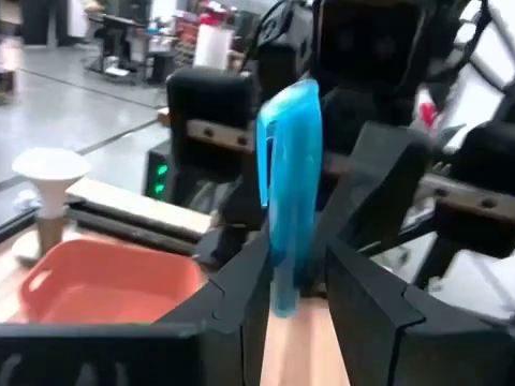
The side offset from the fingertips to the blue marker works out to 0.6 centimetres to the left.
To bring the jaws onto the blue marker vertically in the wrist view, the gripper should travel 4.5 centimetres up.
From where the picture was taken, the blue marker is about 8.2 centimetres away.
